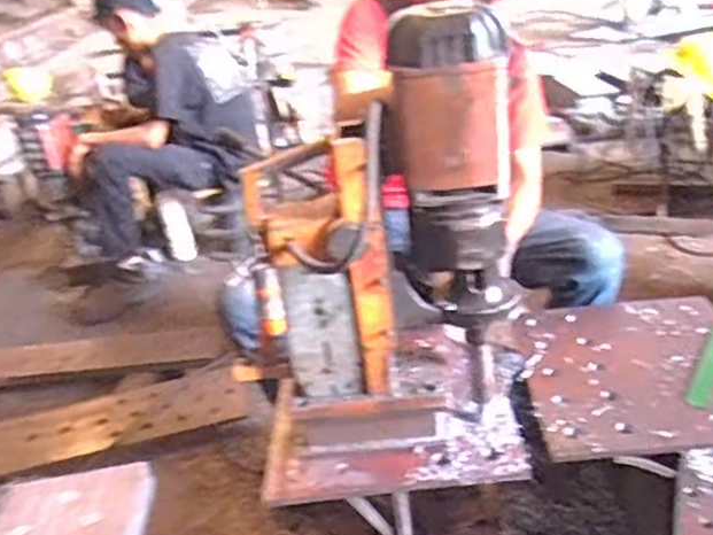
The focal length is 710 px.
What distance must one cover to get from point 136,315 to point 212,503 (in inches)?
51.31

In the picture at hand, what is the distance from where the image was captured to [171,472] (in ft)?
5.971

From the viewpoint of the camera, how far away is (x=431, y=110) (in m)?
0.859

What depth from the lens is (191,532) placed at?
1.586m

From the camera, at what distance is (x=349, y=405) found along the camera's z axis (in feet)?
3.493

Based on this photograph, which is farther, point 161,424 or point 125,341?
point 125,341

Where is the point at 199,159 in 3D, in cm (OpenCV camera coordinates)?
(-60.4, -41.9, 277.0)

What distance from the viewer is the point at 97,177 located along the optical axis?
2.793 meters

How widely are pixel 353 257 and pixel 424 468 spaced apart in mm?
360

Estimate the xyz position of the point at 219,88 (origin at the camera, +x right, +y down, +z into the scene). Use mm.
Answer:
(-524, -688, 2762)

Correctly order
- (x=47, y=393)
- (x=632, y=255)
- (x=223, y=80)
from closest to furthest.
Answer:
(x=47, y=393)
(x=632, y=255)
(x=223, y=80)

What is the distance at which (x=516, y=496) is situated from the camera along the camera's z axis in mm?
1431

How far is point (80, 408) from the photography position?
2033 mm

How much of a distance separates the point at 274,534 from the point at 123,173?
1729 millimetres

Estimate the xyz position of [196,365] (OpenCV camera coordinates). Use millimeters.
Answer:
(-468, 288, 2123)

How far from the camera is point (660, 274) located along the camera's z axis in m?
2.372

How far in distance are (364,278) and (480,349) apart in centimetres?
23.2

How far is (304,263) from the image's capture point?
0.937 meters

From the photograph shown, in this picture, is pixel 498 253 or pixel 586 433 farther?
pixel 586 433

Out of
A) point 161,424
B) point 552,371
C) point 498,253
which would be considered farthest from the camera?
point 161,424

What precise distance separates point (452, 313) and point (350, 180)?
251 mm

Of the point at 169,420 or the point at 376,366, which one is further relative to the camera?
the point at 169,420

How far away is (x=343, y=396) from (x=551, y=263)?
0.590 metres
